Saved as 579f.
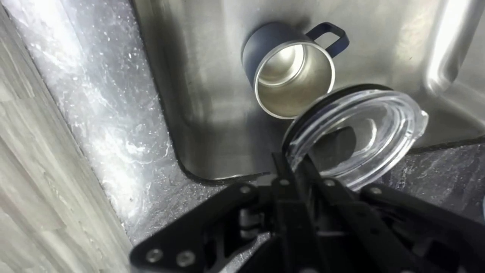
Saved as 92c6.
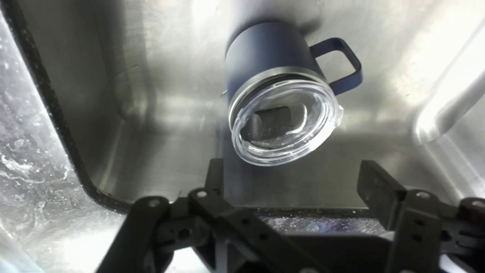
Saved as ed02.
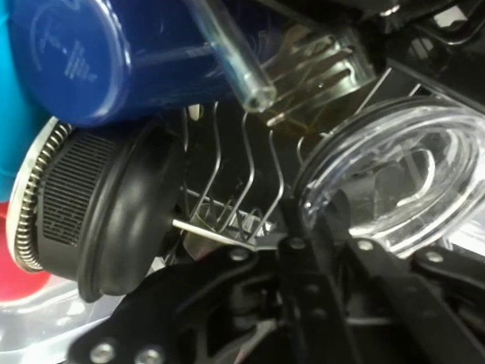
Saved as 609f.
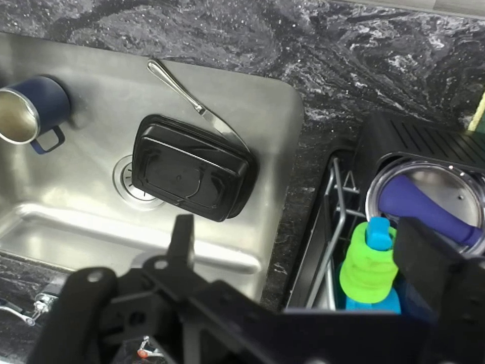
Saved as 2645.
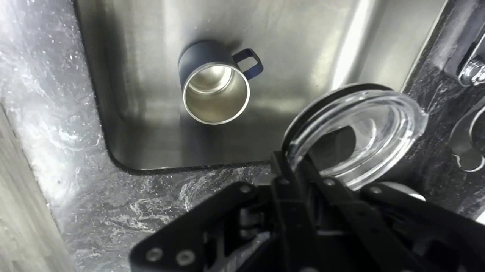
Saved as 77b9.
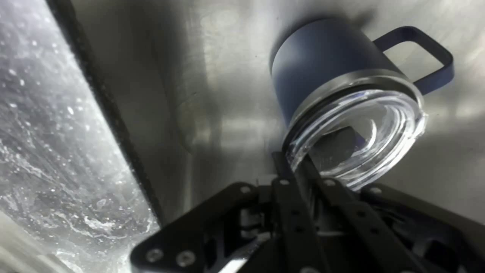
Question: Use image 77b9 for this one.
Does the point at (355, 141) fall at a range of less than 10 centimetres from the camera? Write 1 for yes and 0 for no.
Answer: 0

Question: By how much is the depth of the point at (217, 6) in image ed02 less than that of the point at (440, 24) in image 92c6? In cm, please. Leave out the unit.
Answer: 16.7

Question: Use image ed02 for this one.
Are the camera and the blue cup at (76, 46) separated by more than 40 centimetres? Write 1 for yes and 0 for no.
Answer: 0

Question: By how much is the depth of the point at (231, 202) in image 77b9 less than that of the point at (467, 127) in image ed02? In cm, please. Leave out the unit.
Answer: 6.4

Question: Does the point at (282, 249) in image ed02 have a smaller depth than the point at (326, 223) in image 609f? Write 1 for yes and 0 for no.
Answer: 1

